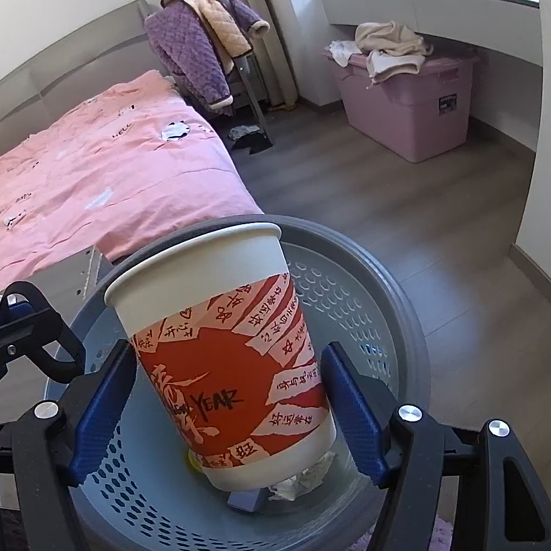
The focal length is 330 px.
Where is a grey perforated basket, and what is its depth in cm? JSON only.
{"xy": [152, 514], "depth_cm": 19.3}
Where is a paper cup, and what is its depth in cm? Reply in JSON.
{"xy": [212, 317], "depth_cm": 9.3}
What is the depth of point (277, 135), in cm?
184.8
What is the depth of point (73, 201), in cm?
78.6
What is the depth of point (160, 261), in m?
0.10
